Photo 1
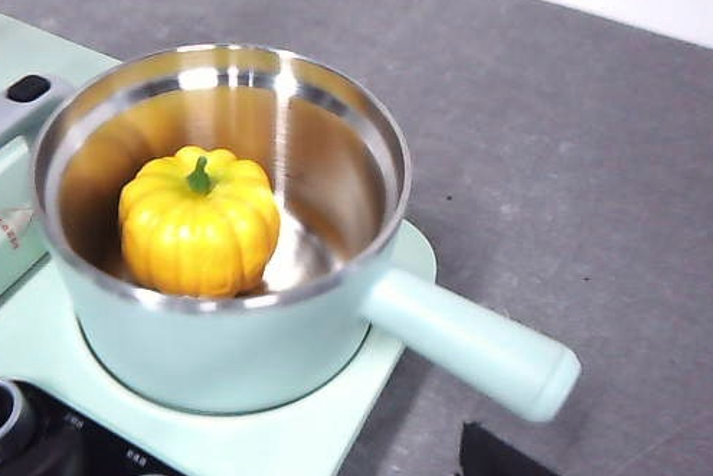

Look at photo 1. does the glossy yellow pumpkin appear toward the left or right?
left

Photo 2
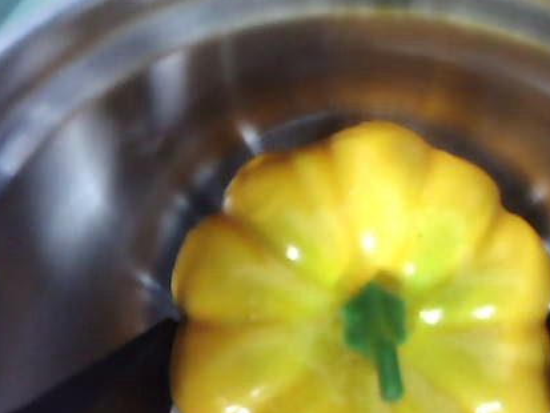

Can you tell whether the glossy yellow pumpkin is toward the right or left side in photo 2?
right

